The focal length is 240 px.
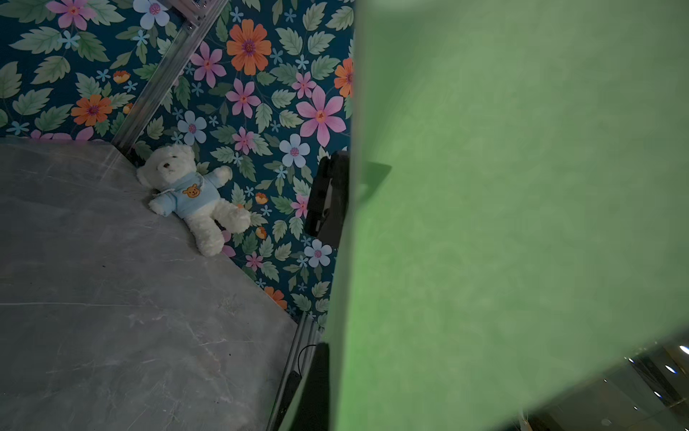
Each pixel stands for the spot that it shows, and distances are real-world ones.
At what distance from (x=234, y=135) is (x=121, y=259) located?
394mm

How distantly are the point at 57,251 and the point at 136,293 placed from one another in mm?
135

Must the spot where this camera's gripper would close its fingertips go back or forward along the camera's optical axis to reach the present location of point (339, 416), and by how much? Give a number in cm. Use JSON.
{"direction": "back", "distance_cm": 3.3}

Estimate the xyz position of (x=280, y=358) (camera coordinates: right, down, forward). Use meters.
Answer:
(-0.135, 0.343, 0.623)

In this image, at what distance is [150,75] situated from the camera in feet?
2.094

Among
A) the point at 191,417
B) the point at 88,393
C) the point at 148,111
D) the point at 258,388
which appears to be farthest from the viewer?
the point at 148,111

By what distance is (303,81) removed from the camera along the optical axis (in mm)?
638

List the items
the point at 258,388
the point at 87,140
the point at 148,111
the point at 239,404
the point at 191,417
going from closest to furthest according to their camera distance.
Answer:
the point at 191,417 → the point at 239,404 → the point at 258,388 → the point at 87,140 → the point at 148,111

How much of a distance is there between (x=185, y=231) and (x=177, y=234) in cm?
2.9

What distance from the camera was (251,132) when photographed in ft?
2.265

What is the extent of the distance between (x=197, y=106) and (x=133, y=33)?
184 mm

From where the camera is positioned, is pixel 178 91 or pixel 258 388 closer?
pixel 258 388

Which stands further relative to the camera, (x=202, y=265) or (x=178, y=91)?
(x=178, y=91)

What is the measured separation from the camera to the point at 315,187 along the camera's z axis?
0.159m

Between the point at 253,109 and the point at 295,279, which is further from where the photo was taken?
the point at 295,279

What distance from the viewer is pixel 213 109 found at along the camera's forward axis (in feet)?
2.243

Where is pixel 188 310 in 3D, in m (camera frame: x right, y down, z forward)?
(-0.311, 0.189, 0.519)

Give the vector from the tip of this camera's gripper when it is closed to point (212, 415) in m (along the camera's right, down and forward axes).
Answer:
(-0.211, 0.276, 0.327)

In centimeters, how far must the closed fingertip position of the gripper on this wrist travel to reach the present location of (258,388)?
54.4

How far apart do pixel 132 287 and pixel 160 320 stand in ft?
0.267

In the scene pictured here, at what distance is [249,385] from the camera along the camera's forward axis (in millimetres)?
510

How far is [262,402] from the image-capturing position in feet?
1.666

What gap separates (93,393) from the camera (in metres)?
0.331

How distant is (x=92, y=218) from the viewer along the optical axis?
491 millimetres

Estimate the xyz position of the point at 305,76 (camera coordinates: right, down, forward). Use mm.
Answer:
(-73, -346, 634)

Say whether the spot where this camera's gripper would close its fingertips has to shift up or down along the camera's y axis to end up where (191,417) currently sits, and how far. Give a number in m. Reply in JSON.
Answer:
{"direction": "down", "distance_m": 0.260}

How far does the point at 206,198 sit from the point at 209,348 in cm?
36.3
